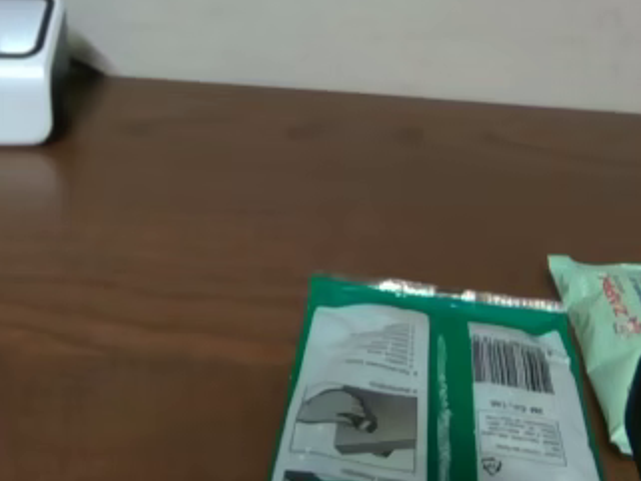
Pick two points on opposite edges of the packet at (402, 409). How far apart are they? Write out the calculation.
Actual size ≈ 13.3 cm
Opposite edges: (286, 409), (584, 409)
Size in pixels = 584 - 286 = 298 px
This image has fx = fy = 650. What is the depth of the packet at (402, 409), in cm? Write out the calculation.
Depth = focal length · actual size / size in pixels = 650 · 13.3 / 298 = 29.0 cm
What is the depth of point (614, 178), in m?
0.51
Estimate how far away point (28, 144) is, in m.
0.49
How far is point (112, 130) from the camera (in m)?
0.53
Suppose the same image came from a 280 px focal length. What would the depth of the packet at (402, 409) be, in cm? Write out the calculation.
Depth = focal length · actual size / size in pixels = 280 · 13.3 / 298 = 12.5 cm
